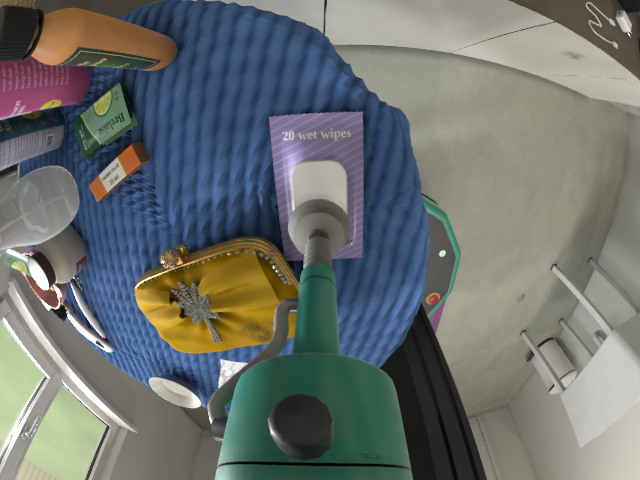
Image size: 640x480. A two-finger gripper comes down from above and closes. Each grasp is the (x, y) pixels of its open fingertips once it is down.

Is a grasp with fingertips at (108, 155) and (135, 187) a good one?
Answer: Yes

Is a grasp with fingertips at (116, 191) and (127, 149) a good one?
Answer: No

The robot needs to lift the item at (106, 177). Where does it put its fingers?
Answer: [[112, 153], [130, 188]]

